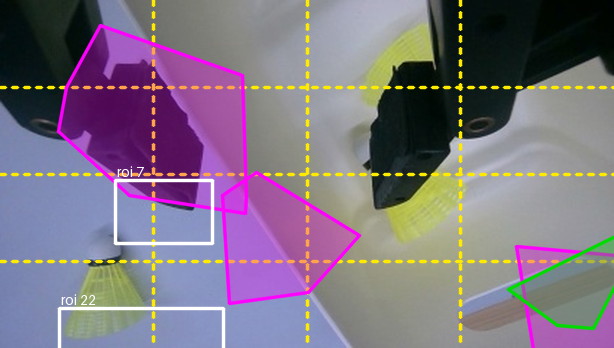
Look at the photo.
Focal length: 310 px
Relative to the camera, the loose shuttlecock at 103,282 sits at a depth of 28.1 centimeters.
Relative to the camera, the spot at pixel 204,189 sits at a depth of 28.4 centimeters.
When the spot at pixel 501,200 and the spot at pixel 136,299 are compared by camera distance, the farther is the spot at pixel 136,299.
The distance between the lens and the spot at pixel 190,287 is 32.0 centimeters.
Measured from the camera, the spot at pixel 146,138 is 8.0 centimeters away.
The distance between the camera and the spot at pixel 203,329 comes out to 33.9 centimeters.
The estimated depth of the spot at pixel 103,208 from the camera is 29.6 centimeters.
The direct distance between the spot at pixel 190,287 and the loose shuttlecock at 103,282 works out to 7.8 centimeters.
